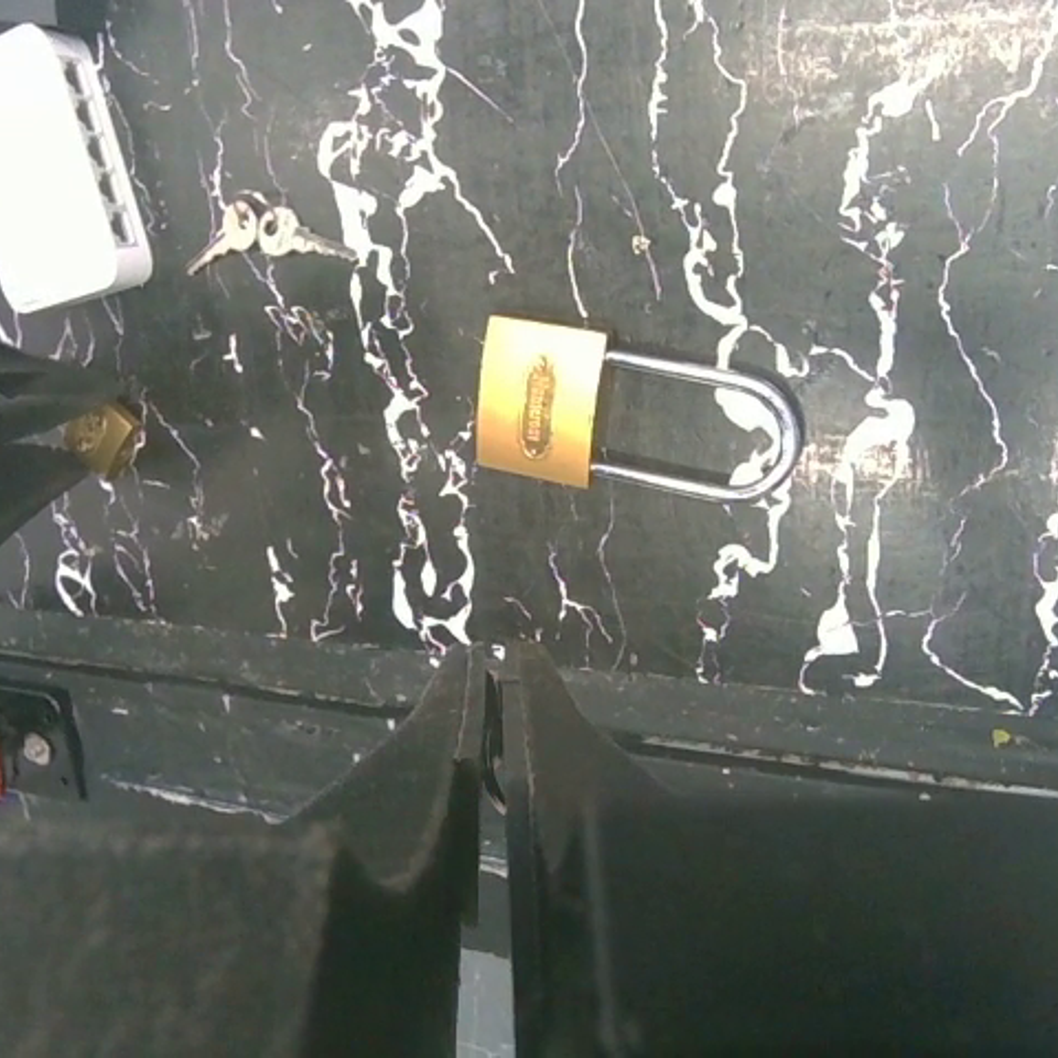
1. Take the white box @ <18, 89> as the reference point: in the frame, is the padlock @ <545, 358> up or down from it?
Down.
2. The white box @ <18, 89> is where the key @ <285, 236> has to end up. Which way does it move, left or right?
Left.
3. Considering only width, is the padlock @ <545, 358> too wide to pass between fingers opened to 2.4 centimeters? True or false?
True.
